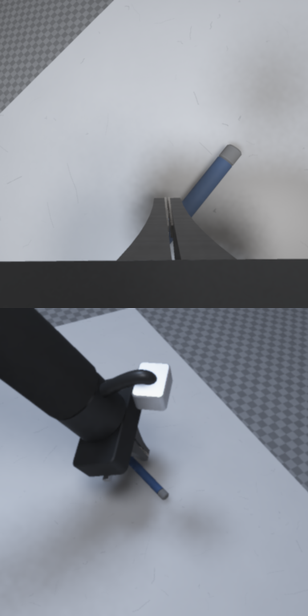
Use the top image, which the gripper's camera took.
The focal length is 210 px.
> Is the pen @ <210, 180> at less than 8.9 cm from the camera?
No.
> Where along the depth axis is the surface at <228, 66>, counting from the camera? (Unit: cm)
15.4 cm.
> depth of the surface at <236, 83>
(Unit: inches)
5.9 in.
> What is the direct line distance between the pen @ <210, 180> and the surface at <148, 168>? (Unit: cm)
4.5 cm.
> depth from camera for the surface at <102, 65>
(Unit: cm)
18.0 cm.
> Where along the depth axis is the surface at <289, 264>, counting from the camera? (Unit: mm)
50 mm.
